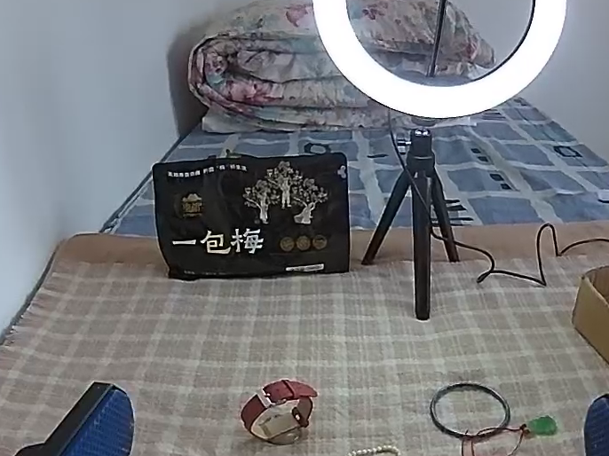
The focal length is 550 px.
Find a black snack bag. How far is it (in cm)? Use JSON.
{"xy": [233, 215], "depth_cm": 64.1}
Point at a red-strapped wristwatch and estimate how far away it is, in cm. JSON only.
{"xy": [278, 411], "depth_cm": 42.5}
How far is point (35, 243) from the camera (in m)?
0.635
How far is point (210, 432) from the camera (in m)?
0.429
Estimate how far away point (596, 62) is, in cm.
174.3
